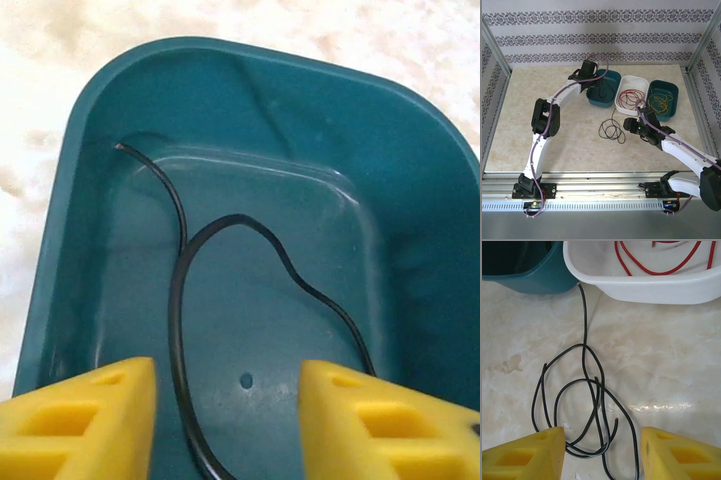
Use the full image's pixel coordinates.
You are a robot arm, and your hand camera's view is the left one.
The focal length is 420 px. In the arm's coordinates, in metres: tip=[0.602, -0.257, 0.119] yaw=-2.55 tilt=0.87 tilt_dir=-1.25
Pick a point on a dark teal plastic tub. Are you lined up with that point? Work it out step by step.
Dark teal plastic tub: pixel (445, 243)
Going straight down, the gripper lands at: (161, 385)
Offset right in the image ≈ 0.113 m
Offset up in the image ≈ 0.058 m
Image right, in the arm's axes = (cos(yaw), sin(yaw)) = (cos(-2.55), sin(-2.55)) = (-0.830, -0.558)
Image up, in the arm's axes = (-sin(yaw), cos(yaw)) = (0.558, -0.830)
Move = offset right × image right + offset up × image up = 0.113 × (-0.830, -0.558) + 0.058 × (0.558, -0.830) = (-0.061, -0.111) m
Goal = tip + move = (0.602, -0.257) + (-0.061, -0.111) = (0.541, -0.368) m
Length of the move = √((-0.061)² + (-0.111)²) = 0.127 m
Lined up (within 0.02 m)? 0.127 ≥ 0.02, so no
